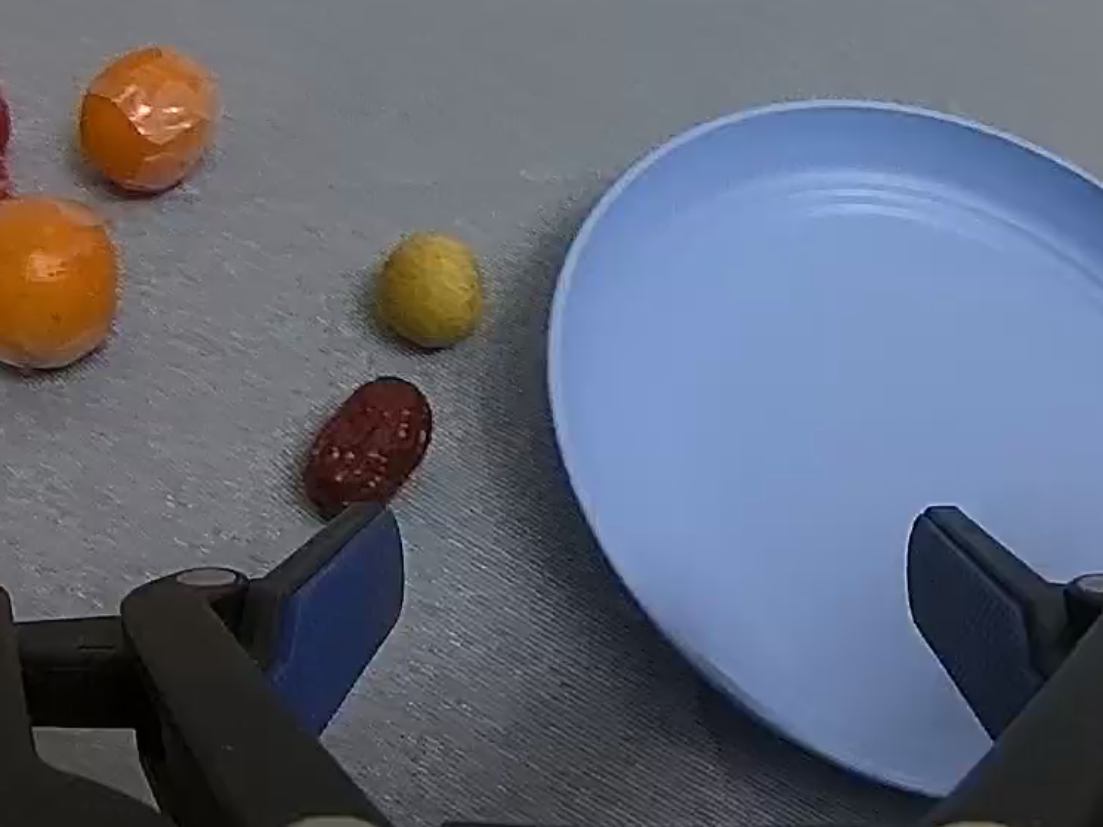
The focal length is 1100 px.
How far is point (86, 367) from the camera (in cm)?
23.1
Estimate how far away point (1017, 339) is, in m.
0.293
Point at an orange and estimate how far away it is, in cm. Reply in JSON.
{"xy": [33, 262], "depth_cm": 20.9}
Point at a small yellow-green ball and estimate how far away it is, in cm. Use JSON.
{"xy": [428, 289], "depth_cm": 24.8}
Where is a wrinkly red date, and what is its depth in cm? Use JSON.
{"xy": [362, 456], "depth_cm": 21.7}
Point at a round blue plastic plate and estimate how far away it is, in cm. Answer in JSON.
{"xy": [830, 321], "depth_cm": 28.6}
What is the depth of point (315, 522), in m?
0.221
